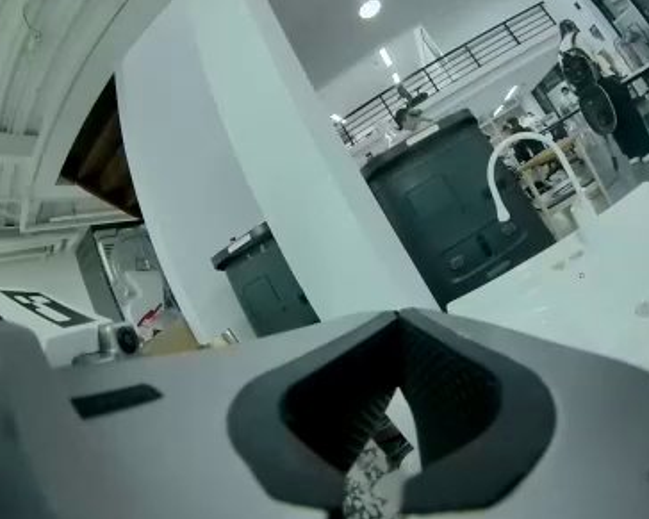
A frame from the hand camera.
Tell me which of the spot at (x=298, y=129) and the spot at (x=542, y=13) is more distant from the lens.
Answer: spot at (x=542, y=13)
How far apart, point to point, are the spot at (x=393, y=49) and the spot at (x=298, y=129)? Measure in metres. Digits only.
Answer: 6.35
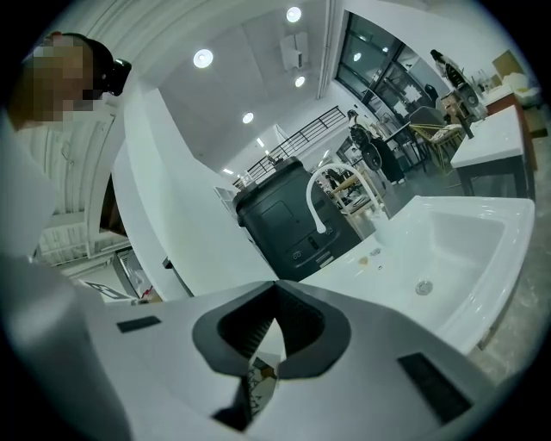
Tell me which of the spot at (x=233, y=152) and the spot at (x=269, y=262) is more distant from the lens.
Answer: spot at (x=233, y=152)
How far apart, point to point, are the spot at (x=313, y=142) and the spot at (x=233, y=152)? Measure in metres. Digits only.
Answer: 3.68
